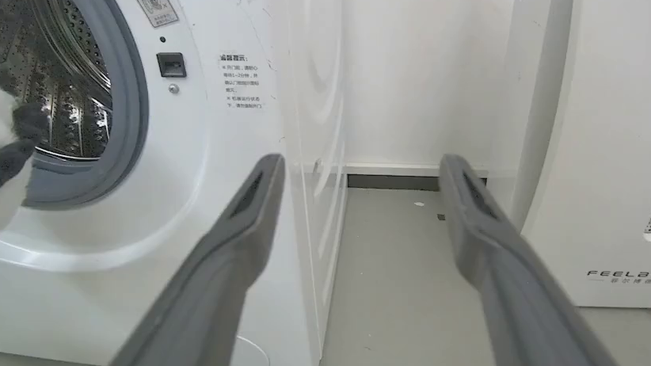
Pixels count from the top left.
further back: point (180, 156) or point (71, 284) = Point (71, 284).
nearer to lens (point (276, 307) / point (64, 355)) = Point (276, 307).
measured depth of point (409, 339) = 65.7 cm.
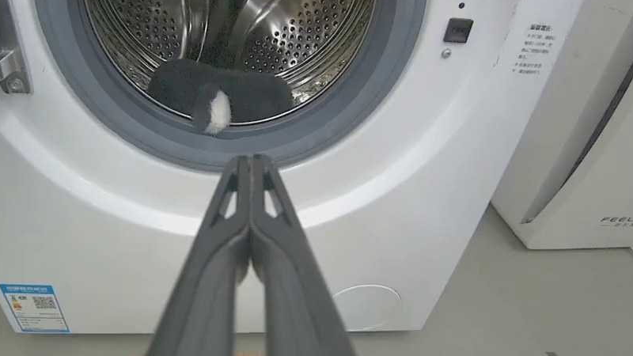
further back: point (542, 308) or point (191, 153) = Point (542, 308).
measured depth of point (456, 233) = 51.8 cm.
